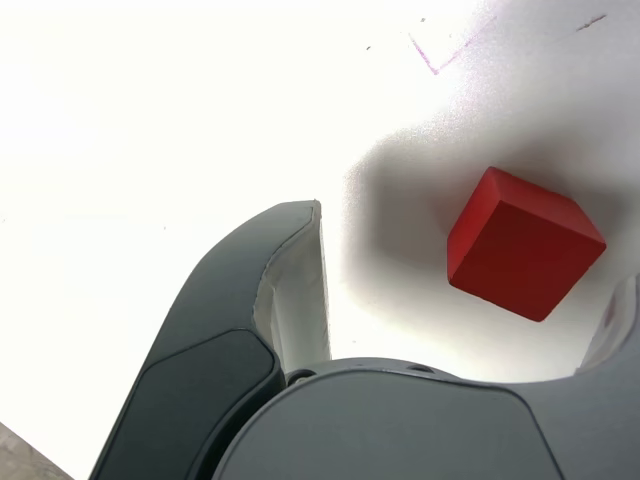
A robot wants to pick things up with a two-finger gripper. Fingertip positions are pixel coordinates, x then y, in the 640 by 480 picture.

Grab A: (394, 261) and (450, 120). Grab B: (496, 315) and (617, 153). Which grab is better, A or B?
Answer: B

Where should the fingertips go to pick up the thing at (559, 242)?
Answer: [[429, 181], [582, 286]]

